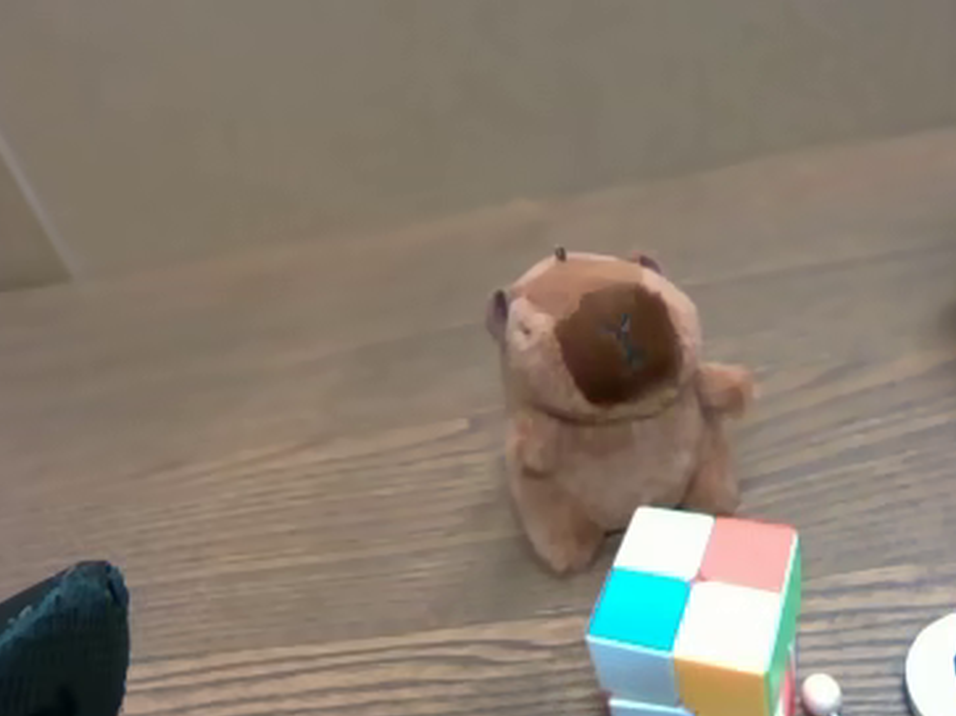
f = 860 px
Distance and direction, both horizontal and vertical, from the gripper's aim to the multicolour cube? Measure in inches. Right: 1.6 in; down: 4.1 in.
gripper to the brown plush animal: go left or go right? Right.
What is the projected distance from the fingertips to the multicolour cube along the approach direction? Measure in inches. Approximately 3.9 in.
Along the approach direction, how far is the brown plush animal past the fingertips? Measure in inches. Approximately 6.5 in.
